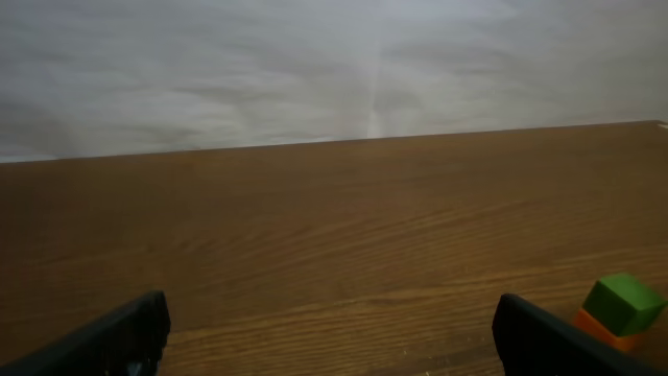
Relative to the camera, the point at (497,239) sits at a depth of 41.5 centimetres.
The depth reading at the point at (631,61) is 75.2 centimetres.
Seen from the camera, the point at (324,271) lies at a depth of 35.9 centimetres.
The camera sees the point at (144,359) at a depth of 8.9 centimetres.
